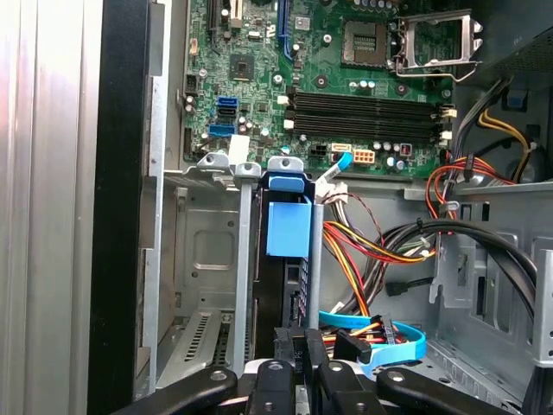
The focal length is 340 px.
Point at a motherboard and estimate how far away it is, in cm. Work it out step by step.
Position in the image: (290, 77)
Opposite edges: (185, 83), (451, 89)
Apparent span = √((451 - 185)² + (89 - 83)²) = 266 px
True span ≈ 24.1 cm
Distance = focal length × true span / apparent span = 340 × 24.1 / 266 = 30.8 cm
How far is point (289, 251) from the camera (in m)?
0.17
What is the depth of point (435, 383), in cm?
10.0
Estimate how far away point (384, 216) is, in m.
0.33
